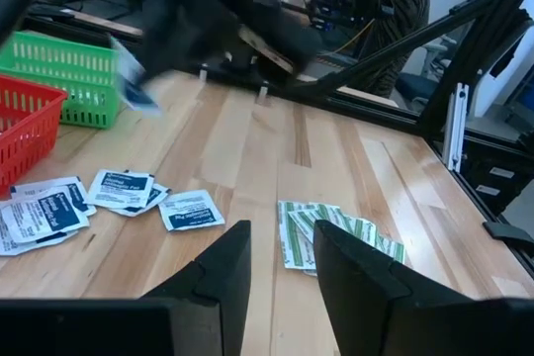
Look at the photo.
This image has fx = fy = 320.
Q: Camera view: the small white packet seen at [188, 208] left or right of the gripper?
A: left
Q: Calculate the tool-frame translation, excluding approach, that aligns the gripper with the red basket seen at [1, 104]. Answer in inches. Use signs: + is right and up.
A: [-9.5, 0.9]
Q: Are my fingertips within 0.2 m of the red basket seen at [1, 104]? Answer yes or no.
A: No.
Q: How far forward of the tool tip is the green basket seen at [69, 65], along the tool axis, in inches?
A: 12.3
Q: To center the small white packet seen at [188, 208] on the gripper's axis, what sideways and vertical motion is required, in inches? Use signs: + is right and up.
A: [-2.7, -2.5]
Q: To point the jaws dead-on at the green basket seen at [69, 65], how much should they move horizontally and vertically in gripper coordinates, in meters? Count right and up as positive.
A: [-0.236, 0.056]
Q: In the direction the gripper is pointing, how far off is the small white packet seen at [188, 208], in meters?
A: 0.159
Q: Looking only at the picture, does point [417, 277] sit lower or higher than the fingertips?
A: Lower.
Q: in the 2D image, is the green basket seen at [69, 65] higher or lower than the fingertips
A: Higher.
